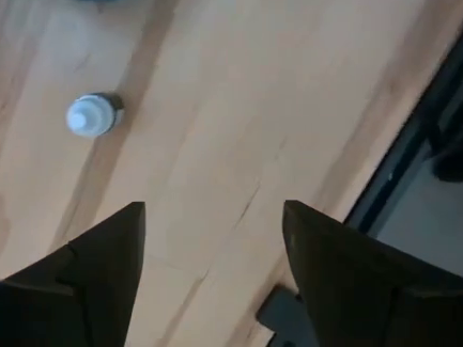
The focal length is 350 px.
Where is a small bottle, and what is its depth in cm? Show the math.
Location: (95, 110)
Endpoints: (94, 93), (94, 137)
Span in the image = 137 - 93 = 44 px
Physical span ≈ 1.9 cm
Depth = focal length · physical span / span in the image = 350 · 1.9 / 44 = 15.1 cm
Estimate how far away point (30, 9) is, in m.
0.17
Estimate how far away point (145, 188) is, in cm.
19.0
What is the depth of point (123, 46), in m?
0.17
